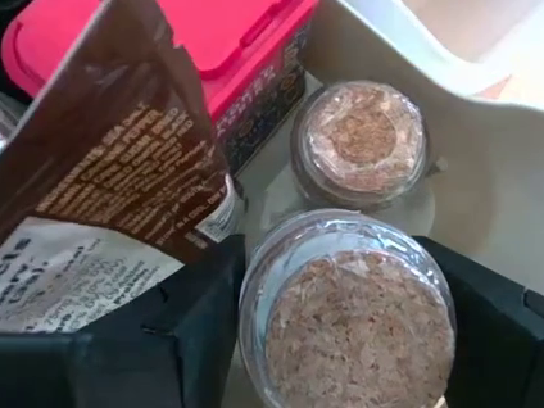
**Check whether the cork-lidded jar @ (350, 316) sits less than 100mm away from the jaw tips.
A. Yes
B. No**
A. Yes

